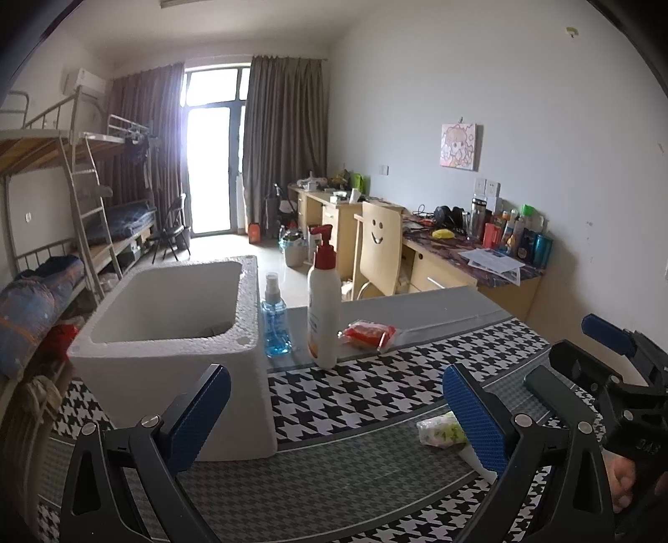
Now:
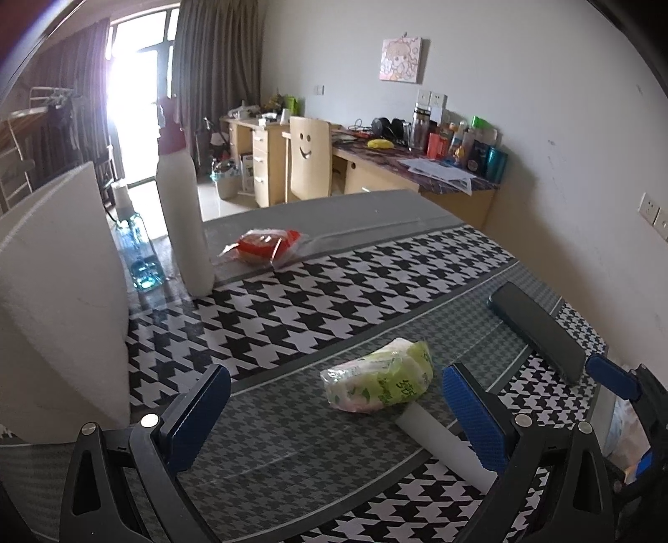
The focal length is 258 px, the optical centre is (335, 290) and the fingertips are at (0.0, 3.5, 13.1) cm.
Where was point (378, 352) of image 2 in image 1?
[451, 412]
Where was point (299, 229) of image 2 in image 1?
[393, 324]
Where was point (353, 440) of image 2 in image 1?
[434, 464]
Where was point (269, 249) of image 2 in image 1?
[376, 339]
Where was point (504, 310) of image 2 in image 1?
[534, 386]
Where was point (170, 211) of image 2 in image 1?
[322, 311]
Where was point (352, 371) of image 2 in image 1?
[437, 421]
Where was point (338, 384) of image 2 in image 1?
[429, 429]
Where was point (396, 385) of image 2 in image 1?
[461, 431]
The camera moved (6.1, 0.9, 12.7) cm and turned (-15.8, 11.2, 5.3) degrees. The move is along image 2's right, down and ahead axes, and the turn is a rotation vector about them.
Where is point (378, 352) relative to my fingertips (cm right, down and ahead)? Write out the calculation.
In image 1: (451, 412)
Lens distortion: too large to triangulate
Depth by eye ≈ 19.8 cm
Right of the camera = (x - centre x) · depth / focal length = (378 - 335) · 19.8 / 258 = 3.3 cm
Down from the camera = (y - centre y) · depth / focal length = (352 - 290) · 19.8 / 258 = 4.8 cm
From the fingertips = (right, down, depth) - fingertips = (3.3, 4.8, 19.8) - (0.0, 3.5, 13.1) = (3.3, 1.3, 6.7) cm
Between the fingers? no
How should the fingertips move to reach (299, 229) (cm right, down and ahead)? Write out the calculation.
In image 1: (393, 324)
Lens distortion: small
With the camera's turn undone = (393, 324) rotated by (15.8, -11.2, -5.3) degrees = (341, 249)
Disparity in x = 341 - 299 = 42 px
Pixels from centre = 341 - 335 = 6 px
Depth = (focal length · move right - pixels from centre · move ahead) / disparity = (258 · 6.1 - 6 · 12.7) / 42 = (1573.8 - 76.2) / 42 = 1497.6 / 42 = 35.7 cm
Right of the camera ≈ -5.2 cm
Down from the camera ≈ -8.7 cm
From the fingertips = (right, down, depth) - fingertips = (-5.2, -8.7, 35.7) - (0.0, 3.5, 13.1) = (-5.2, -12.2, 22.6) cm
Between the fingers? no
